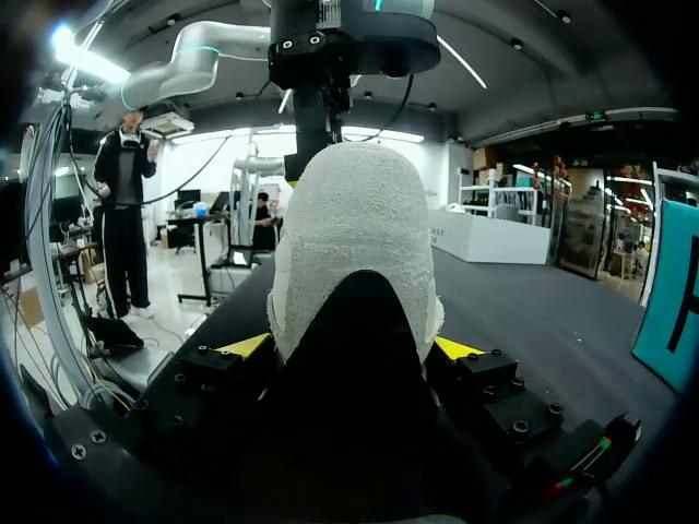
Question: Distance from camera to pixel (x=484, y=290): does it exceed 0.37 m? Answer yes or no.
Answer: no

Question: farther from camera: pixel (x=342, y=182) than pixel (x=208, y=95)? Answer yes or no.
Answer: no

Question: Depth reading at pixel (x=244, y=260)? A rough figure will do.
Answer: 1.8 m

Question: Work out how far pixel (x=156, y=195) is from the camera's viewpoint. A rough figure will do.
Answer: 3.9 m

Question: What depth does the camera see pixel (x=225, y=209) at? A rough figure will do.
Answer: 2.1 m

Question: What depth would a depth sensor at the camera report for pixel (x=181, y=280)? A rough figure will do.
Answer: 2.2 m

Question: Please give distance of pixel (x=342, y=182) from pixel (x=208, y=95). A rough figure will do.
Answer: 5.5 m

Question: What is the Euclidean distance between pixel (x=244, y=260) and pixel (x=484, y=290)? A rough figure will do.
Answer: 1.9 m

